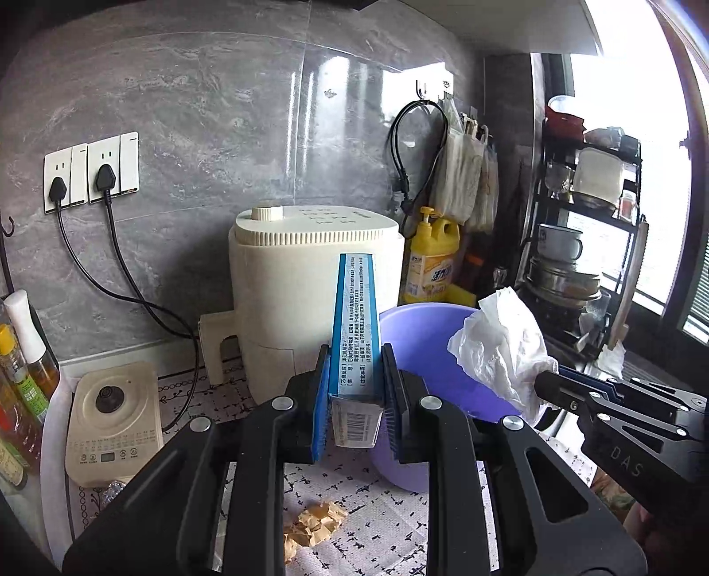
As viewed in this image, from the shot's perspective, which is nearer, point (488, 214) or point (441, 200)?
point (441, 200)

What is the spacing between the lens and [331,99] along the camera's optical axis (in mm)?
408

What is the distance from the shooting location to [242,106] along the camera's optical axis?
331mm

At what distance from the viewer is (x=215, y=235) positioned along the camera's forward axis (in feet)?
1.271

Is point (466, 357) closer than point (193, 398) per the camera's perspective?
Yes

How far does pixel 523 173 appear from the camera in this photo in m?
0.611

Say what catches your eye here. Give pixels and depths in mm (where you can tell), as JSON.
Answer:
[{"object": "cream air fryer", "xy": [305, 283], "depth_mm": 251}, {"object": "crumpled brown paper", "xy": [314, 525]}, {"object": "purple bucket", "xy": [426, 336], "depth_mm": 328}]

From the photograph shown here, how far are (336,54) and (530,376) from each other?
55.6 centimetres

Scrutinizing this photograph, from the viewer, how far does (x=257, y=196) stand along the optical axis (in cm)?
40.7

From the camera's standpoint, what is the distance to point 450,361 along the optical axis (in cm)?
33.2

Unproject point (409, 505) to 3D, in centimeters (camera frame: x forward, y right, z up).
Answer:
(22.5, 6.2, -24.6)

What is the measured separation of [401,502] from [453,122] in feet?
2.385

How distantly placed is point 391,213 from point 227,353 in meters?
0.440

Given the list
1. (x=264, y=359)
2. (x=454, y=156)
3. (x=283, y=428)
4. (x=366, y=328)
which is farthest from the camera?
(x=454, y=156)

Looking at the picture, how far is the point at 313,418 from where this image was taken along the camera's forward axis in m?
0.076

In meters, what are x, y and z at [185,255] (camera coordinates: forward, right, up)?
(0.368, -0.262, 0.044)

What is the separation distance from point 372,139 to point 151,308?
0.508 metres

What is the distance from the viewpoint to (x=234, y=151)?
1.165 ft
